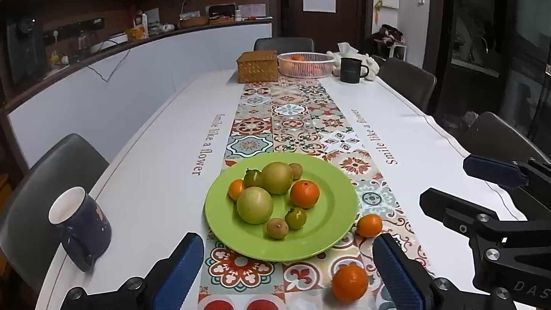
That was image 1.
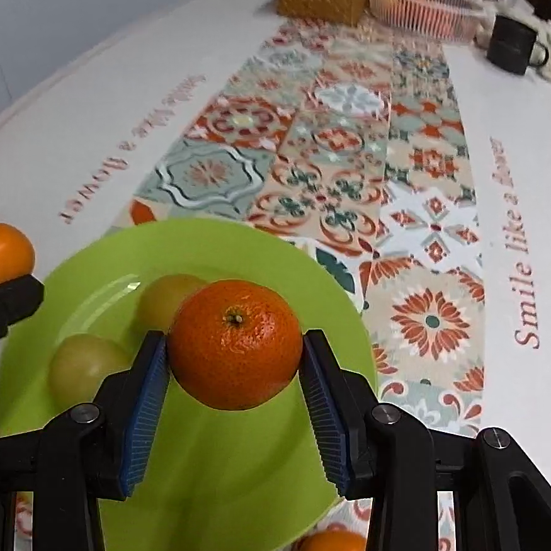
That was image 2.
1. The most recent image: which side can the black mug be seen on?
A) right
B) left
A) right
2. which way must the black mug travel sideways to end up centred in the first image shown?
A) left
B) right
B) right
